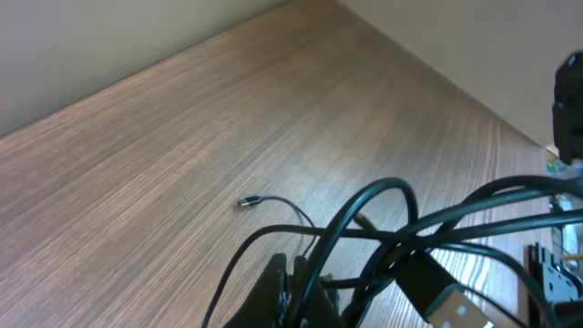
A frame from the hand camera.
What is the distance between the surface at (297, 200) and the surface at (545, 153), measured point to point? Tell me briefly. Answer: Looks like 782 mm.
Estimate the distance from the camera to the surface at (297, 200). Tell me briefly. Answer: It's roughly 438 mm from the lens.
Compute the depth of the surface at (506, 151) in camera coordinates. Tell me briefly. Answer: Approximately 732 mm.
